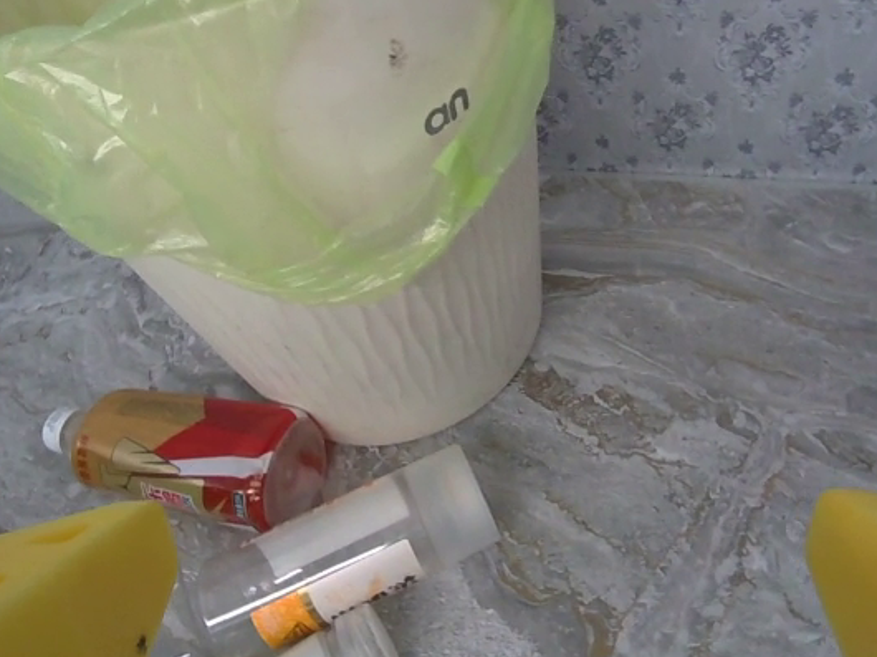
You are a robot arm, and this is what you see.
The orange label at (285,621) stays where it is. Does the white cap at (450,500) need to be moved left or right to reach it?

left

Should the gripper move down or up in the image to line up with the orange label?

down

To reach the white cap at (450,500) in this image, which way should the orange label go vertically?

up

